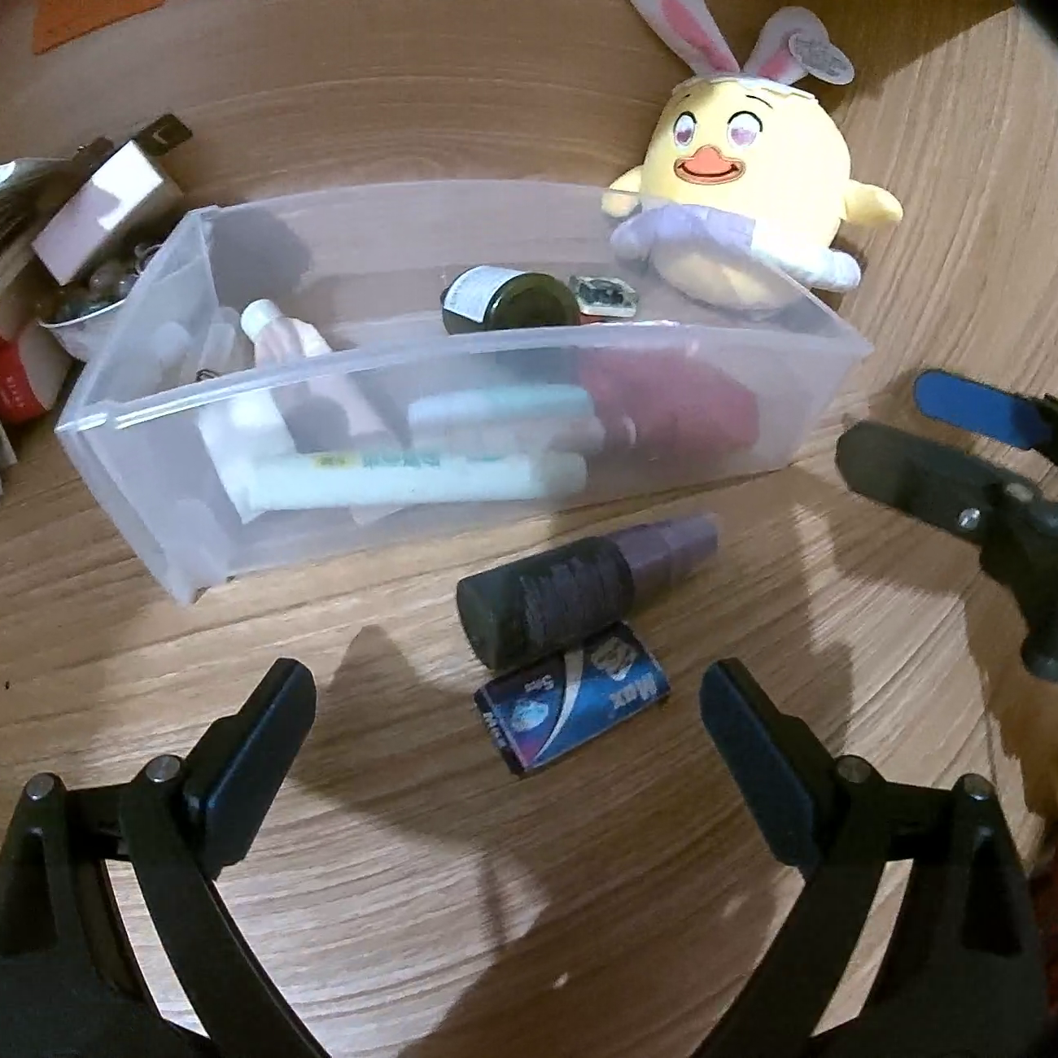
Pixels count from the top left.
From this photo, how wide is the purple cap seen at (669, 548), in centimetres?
approximately 1.9 cm
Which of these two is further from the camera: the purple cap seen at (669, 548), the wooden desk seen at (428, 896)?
the purple cap
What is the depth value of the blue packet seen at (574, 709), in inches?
approximately 4.9 in
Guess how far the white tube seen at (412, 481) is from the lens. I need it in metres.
approximately 0.136 m
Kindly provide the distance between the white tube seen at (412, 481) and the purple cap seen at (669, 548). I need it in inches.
approximately 3.1 in
